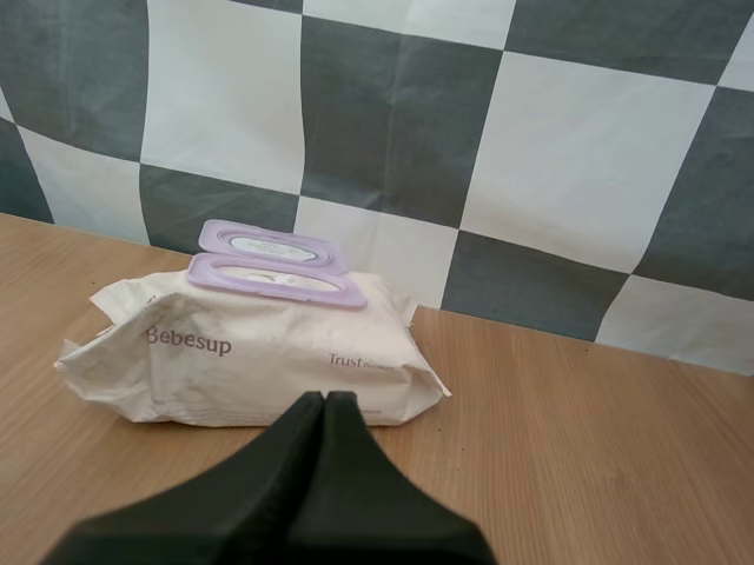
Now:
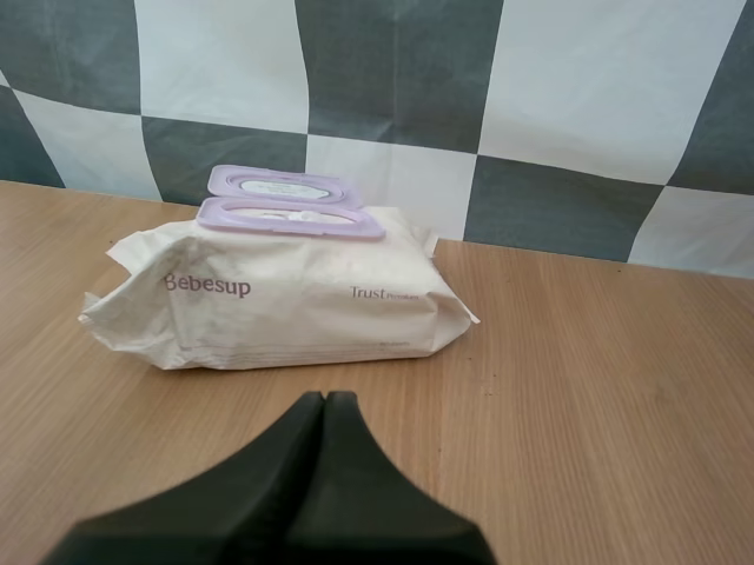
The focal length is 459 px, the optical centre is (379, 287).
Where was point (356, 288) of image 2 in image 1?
[334, 356]
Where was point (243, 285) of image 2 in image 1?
[224, 344]
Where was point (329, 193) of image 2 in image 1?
[315, 256]
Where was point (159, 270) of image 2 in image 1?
[143, 323]
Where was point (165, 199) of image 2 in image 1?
[153, 243]
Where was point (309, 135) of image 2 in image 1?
[301, 197]
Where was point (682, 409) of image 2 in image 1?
[641, 495]
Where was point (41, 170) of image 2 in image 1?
[32, 203]
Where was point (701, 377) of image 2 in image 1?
[659, 463]
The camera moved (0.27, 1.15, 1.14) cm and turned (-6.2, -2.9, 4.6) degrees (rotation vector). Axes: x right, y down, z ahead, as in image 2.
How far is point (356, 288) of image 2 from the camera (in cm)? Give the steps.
Match in image 1: (334, 356)
Lens distortion: small
With the camera's turn undone = (334, 356) rotated by (6.2, 2.9, -4.6) degrees = (361, 308)
Parallax in y = 308 - 288 = 20 px
Pixels from centre = 308 - 287 = 21 px
Depth = (focal length · move down - pixels from centre · move ahead) / parallax = (459 · 1.15 - 21 · 1.14) / 20 = (527.85 - 23.94) / 20 = 503.91 / 20 = 25.2 cm
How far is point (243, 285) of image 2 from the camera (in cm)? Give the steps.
Match in image 1: (224, 344)
Lens distortion: small
With the camera's turn undone = (224, 344) rotated by (6.2, 2.9, -4.6) degrees = (254, 305)
Parallax in y = 305 - 285 = 20 px
Pixels from centre = 305 - 287 = 18 px
Depth = (focal length · move down - pixels from centre · move ahead) / parallax = (459 · 1.15 - 18 · 1.14) / 20 = (527.85 - 20.52) / 20 = 507.33 / 20 = 25.4 cm
